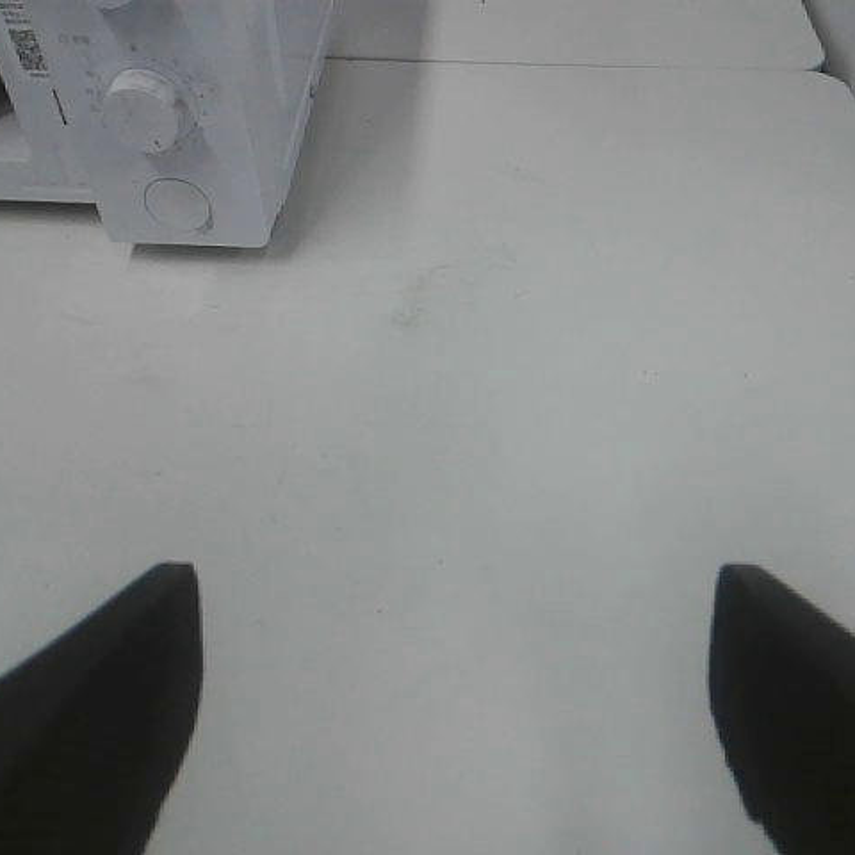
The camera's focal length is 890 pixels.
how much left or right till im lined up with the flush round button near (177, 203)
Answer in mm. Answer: 148 to the left
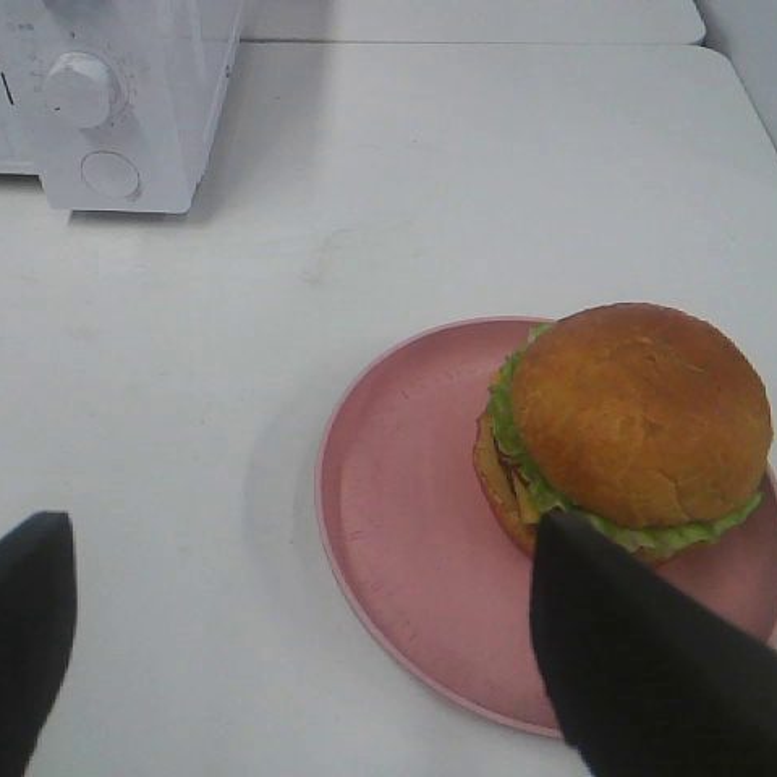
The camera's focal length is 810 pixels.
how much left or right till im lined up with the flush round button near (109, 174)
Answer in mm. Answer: 113 to the left
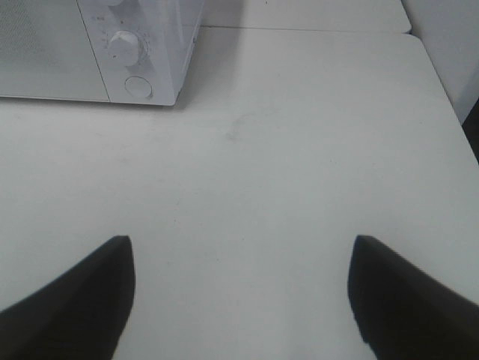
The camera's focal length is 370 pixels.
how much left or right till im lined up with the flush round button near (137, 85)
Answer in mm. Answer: 128 to the left
